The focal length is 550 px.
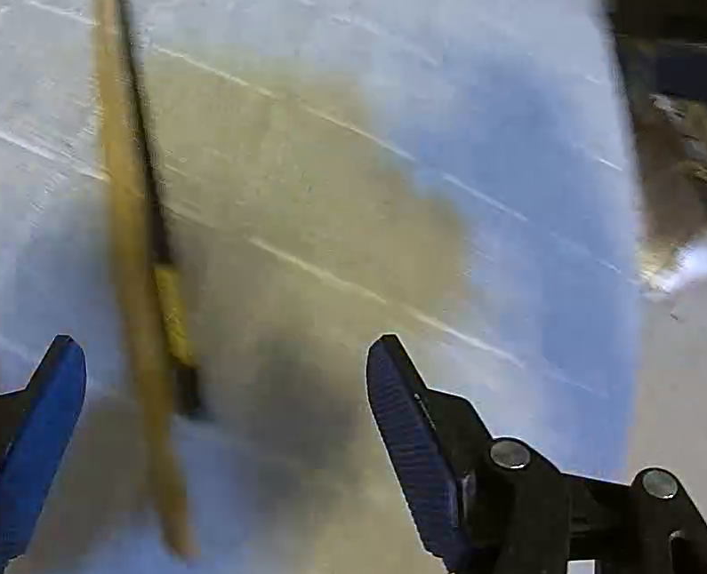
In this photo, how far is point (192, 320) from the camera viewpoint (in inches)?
7.14

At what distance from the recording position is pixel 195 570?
0.506 feet

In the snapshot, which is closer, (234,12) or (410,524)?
(410,524)

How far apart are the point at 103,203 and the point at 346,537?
14.8cm

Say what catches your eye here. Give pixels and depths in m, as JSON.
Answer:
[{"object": "wooden chopstick", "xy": [132, 253], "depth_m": 0.180}, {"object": "black chopstick", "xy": [146, 155], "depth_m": 0.193}]

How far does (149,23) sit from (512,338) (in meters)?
0.216

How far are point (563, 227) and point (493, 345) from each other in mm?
86

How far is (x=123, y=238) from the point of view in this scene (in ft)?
0.590

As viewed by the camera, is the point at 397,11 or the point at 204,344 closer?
the point at 204,344

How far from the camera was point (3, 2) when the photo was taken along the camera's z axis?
0.186 m

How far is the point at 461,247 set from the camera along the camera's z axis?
0.241 m

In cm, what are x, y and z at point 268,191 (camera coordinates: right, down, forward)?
(-3.3, -3.7, 21.0)

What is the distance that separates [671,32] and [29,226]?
8.26 inches

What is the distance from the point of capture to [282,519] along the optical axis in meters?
0.172

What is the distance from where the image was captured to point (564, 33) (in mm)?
353

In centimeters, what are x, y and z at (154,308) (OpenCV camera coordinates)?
(-6.7, 0.8, 17.7)

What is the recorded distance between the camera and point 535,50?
327mm

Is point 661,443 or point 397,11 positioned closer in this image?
point 397,11
